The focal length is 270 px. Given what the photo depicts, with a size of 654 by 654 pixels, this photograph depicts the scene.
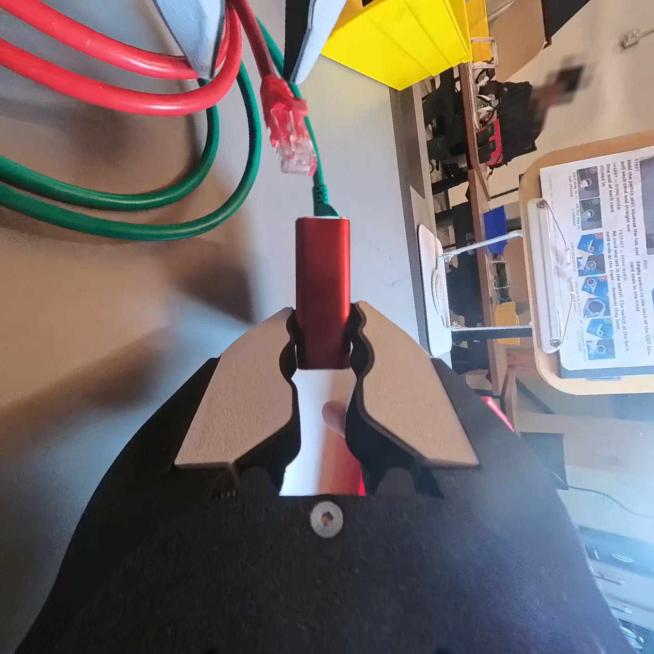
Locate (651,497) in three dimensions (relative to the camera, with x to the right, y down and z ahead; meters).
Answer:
(3.839, 2.020, 3.250)

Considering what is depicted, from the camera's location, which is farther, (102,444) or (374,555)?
(102,444)

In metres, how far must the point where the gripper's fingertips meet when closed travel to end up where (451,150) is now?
1.887

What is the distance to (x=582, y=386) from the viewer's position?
1.247 ft

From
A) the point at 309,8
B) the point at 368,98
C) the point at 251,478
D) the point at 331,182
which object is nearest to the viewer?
the point at 251,478

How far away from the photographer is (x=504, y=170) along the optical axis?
3.574 metres

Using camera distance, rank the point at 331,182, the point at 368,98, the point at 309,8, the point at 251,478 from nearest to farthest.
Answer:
the point at 251,478 < the point at 309,8 < the point at 331,182 < the point at 368,98

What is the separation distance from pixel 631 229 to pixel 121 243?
0.550 meters

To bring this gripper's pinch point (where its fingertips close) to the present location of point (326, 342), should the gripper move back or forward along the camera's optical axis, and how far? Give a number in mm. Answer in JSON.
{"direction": "back", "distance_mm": 31}

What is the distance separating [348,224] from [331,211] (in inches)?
1.03

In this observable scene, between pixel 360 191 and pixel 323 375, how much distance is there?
203 mm

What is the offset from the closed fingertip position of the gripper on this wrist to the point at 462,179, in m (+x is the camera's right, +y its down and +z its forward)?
(0.856, -0.920, 1.584)

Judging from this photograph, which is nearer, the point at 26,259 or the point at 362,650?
the point at 362,650

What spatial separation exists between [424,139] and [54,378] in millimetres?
667

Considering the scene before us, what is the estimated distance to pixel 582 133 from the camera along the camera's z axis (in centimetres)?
330.6

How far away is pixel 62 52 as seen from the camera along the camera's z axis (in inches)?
3.98

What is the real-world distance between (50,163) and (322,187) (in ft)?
0.342

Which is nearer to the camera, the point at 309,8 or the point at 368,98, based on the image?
the point at 309,8

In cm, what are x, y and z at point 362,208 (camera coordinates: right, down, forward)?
(3.9, -12.7, 29.4)

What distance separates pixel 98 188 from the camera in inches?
4.19

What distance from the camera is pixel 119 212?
11.1cm

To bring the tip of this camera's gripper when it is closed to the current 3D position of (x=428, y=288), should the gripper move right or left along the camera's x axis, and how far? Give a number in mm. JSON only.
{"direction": "right", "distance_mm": 170}

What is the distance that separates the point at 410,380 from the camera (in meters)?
0.084

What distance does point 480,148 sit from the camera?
150.5 cm

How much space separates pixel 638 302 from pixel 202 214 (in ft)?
1.712

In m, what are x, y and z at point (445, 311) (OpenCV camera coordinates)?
(0.228, -0.030, 0.528)

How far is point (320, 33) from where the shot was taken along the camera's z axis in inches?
3.76
